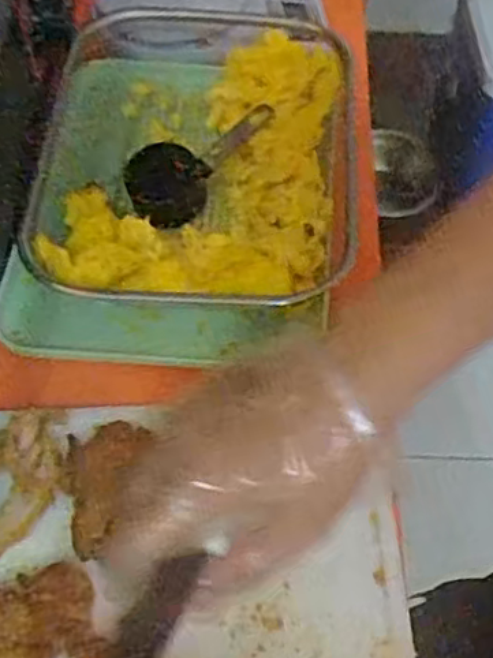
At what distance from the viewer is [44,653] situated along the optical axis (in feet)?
1.389

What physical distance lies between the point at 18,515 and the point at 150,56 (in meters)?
0.426

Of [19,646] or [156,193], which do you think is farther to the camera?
[156,193]

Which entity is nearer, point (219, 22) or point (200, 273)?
point (200, 273)

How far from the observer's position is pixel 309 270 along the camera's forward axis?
0.549m

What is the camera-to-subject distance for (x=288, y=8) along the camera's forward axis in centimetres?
81.5

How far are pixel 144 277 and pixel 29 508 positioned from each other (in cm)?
15.9

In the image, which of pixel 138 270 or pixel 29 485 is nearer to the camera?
pixel 29 485

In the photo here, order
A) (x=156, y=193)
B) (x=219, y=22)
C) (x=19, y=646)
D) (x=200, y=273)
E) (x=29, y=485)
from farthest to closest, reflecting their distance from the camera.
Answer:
(x=219, y=22), (x=156, y=193), (x=200, y=273), (x=29, y=485), (x=19, y=646)

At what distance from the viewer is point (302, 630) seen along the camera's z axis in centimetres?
43.8

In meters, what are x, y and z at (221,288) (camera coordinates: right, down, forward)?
(-0.015, -0.024, 0.526)

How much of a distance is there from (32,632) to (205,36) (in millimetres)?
504

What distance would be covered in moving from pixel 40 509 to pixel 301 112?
35.5 cm

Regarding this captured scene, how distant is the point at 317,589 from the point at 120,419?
15.7 centimetres

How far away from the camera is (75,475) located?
19.02 inches

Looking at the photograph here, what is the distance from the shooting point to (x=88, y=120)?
67.5cm

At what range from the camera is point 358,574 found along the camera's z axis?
0.457m

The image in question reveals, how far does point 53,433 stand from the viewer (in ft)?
1.667

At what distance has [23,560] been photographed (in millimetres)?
457

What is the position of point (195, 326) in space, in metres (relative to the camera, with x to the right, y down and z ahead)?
(-0.033, -0.001, 0.574)

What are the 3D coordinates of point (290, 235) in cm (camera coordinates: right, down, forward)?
(3.0, -6.3, 57.7)

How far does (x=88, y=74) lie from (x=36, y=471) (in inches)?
14.70

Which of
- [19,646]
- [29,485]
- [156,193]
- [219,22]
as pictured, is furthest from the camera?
[219,22]
